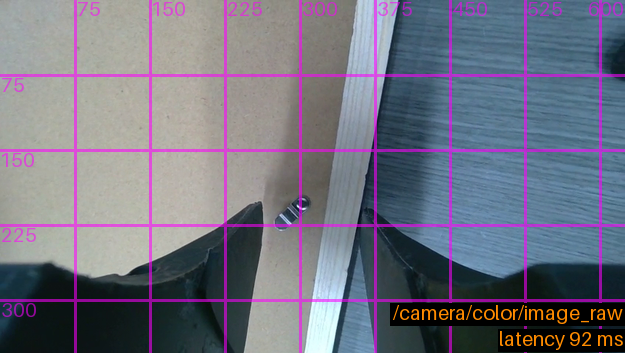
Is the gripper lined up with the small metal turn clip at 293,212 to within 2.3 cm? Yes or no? Yes.
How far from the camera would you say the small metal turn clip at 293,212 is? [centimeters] 15.9 cm.
